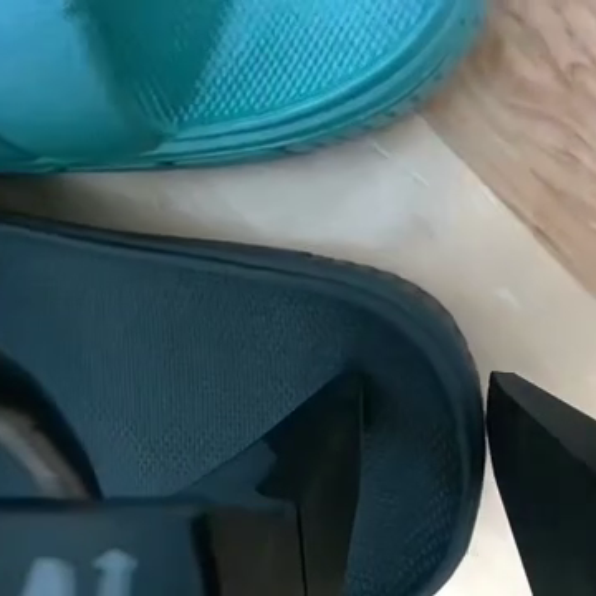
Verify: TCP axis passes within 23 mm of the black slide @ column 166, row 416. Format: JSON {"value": false}
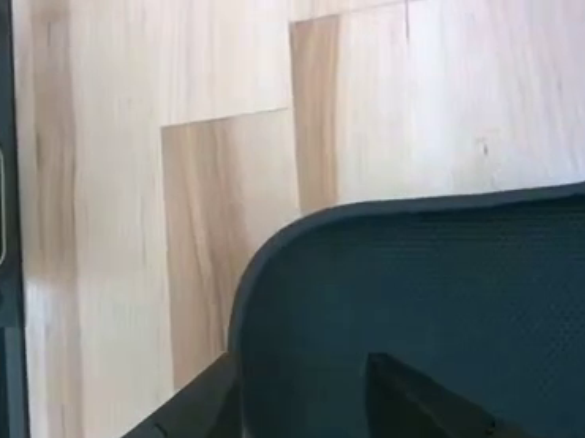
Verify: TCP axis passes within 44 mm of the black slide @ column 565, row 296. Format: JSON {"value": false}
